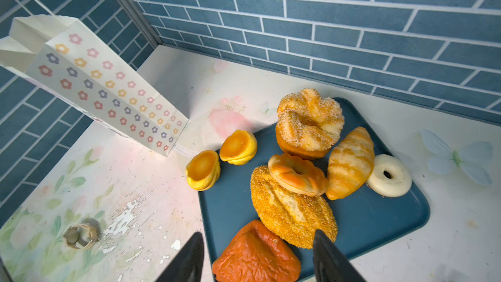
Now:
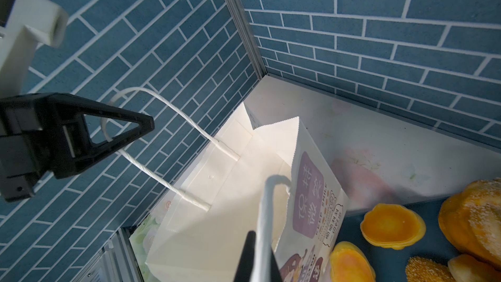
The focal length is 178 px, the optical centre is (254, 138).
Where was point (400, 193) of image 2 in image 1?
[257, 125]
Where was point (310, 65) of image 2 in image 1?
[190, 28]
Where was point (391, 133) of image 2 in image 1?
[256, 81]
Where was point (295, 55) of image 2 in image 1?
[175, 18]
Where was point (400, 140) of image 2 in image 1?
[261, 85]
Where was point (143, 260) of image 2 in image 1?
[9, 256]
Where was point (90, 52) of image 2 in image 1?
out of view
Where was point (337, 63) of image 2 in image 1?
[207, 21]
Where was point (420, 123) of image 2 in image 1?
[279, 71]
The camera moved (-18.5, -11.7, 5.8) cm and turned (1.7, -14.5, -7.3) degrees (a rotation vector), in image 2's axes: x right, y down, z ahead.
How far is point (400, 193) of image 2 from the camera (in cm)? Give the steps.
Match in image 1: (257, 125)
Lens distortion: small
Corrected for the turn = (257, 125) rotated by (-1.7, 14.5, 7.3) degrees = (304, 133)
Shift in x = 304 − 400 = -96 px
Pixels from centre = 304 − 254 = 50 px
Depth = (focal length × move right − pixels from centre × move ahead) / shift = (178 × (-18.5) − 50 × 5.8) / (-96) = (-3293 − 290) / (-96) = -3583 / (-96) = 37.3 cm
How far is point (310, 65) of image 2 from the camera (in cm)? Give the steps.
Match in image 1: (190, 28)
Lens distortion: small, but non-square pixels can throw off triangulation
Depth ≈ 55.3 cm
